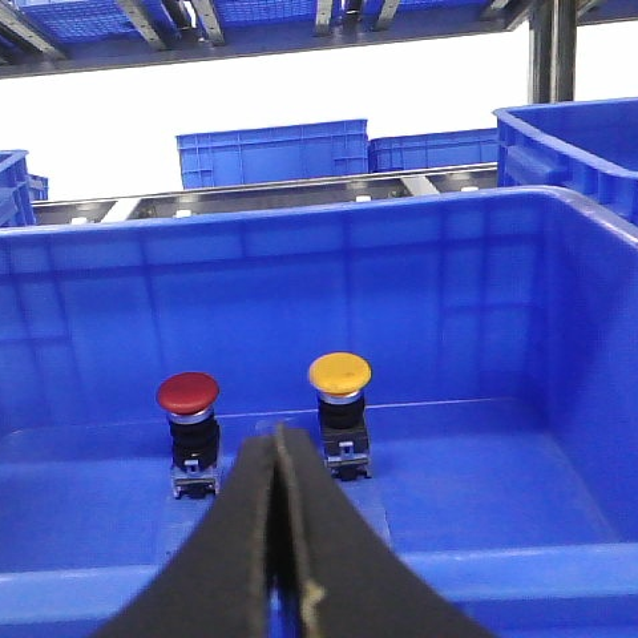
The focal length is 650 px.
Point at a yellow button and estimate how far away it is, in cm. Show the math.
Position in the image: (339, 372)
Edge pixels: (309, 374), (371, 374)
Size in pixels = 371 - 309 = 62 px
Actual size ~ 3.8 cm
Distance = focal length * actual size / size in pixels = 650 * 3.8 / 62 = 39.8 cm
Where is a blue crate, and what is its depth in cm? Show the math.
Position in the image: (324, 149)
Edge pixels: (182, 162), (366, 146)
Size in pixels = sqrt((366 - 182)**2 + (162 - 146)**2) = 185 px
Actual size ~ 42.4 cm
Distance = focal length * actual size / size in pixels = 650 * 42.4 / 185 = 149.0 cm
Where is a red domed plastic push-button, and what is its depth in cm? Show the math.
Position in the image: (189, 392)
Edge pixels: (157, 393), (218, 393)
Size in pixels = 218 - 157 = 61 px
Actual size ~ 3.8 cm
Distance = focal length * actual size / size in pixels = 650 * 3.8 / 61 = 40.5 cm
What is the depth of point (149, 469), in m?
0.460
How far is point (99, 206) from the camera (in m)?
1.134
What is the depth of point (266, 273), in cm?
45.5
